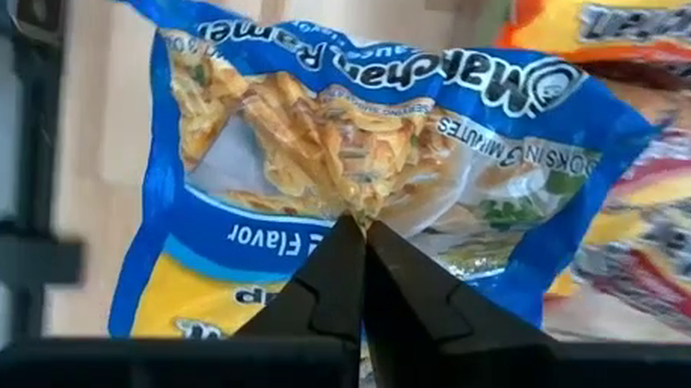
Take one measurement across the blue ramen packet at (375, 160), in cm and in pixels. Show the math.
Physical size ≈ 12.4 cm
Opposite edges: (150, 159), (632, 162)
Size in pixels = √((632 - 150)² + (162 - 159)²) = 482 px
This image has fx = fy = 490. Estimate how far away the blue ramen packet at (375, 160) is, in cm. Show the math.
Depth = focal length · physical size / size in pixels = 490 · 12.4 / 482 = 12.6 cm
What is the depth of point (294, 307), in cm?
6.6
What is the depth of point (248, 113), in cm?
12.3
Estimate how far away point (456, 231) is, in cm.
12.4
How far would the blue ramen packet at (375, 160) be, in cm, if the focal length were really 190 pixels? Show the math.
Depth = focal length · physical size / size in pixels = 190 · 12.4 / 482 = 4.9 cm
